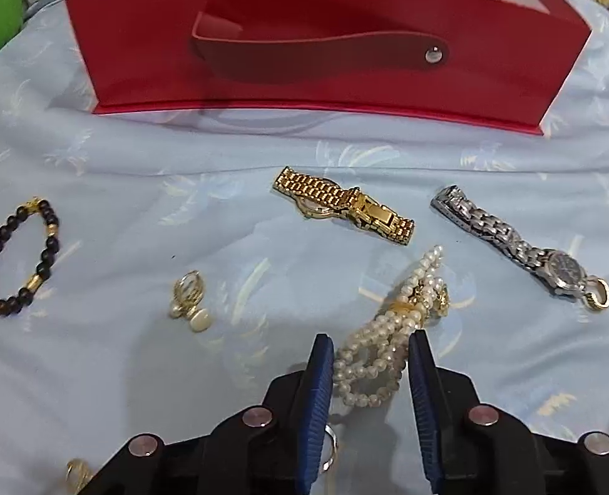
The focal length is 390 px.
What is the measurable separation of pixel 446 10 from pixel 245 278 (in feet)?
0.562

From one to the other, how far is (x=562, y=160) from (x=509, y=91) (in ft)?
0.199

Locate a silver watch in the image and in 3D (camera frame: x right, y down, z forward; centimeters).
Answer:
(518, 246), at (10.3, 0.0, 16.7)

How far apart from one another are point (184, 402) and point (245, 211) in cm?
9.1

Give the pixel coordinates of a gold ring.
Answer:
(596, 293)

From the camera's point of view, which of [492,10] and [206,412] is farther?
[492,10]

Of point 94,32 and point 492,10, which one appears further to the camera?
point 94,32

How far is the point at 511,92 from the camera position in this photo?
206mm

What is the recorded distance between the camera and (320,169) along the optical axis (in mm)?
195

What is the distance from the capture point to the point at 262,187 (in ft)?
0.619

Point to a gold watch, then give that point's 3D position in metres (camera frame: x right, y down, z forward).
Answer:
(343, 206), at (0.018, -0.019, 0.177)

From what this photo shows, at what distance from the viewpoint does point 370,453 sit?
0.120 m

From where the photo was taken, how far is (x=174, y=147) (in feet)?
0.671

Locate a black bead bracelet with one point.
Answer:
(17, 256)

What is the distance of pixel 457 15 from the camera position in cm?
17.0

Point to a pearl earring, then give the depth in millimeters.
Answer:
[189,300], 154 millimeters

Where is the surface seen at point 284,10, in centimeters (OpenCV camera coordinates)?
(-1.5, -12.6, 18.0)

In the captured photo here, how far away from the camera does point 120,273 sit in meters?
0.162

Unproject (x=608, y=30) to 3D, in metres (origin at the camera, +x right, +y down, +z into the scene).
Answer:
(0.426, -0.324, 0.362)

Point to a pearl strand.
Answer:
(393, 331)

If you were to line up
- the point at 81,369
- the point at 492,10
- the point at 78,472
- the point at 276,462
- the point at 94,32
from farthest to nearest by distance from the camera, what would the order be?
the point at 94,32 > the point at 492,10 > the point at 81,369 > the point at 78,472 > the point at 276,462

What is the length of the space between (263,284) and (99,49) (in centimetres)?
18.4

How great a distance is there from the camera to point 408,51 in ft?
0.624
